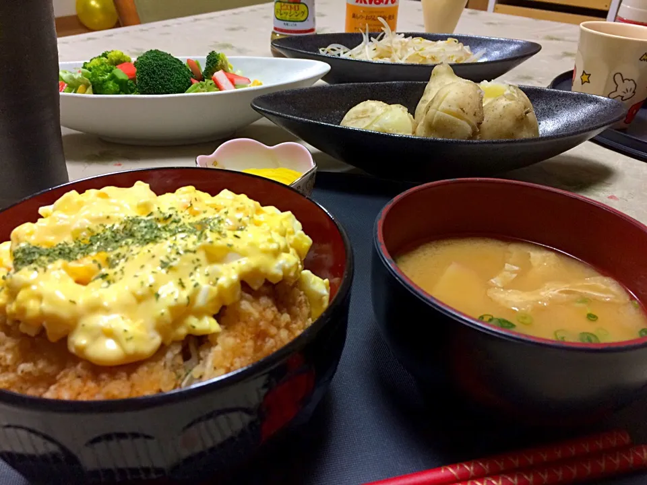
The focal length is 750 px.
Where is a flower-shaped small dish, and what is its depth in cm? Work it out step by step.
Pixel: (264, 161)
Opposite edges: (197, 157), (315, 169)
Apparent size = √((315 - 197)² + (169 - 157)²) = 119 px
Real size ≈ 8.5 cm
Depth = focal length · real size / apparent size = 750 · 8.5 / 119 = 53.6 cm
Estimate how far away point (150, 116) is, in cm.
55.4
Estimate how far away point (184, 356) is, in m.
0.338
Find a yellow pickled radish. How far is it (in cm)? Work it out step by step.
Pixel: (275, 174)
Opposite edges: (242, 170), (299, 176)
Apparent size = √((299 - 242)² + (176 - 170)²) = 57 px
Real size ≈ 3.9 cm
Depth = focal length · real size / apparent size = 750 · 3.9 / 57 = 51.3 cm
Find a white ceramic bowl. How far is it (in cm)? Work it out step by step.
Pixel: (185, 107)
Opposite edges: (63, 125), (326, 73)
Apparent size = √((326 - 63)² + (125 - 73)²) = 268 px
Real size ≈ 20.2 cm
Depth = focal length · real size / apparent size = 750 · 20.2 / 268 = 56.5 cm
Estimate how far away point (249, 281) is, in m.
0.346
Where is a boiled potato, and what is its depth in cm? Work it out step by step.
Pixel: (380, 118)
Opposite edges: (345, 114), (414, 122)
Apparent size = √((414 - 345)² + (122 - 114)²) = 69 px
Real size ≈ 5.1 cm
Depth = focal length · real size / apparent size = 750 · 5.1 / 69 = 55.4 cm
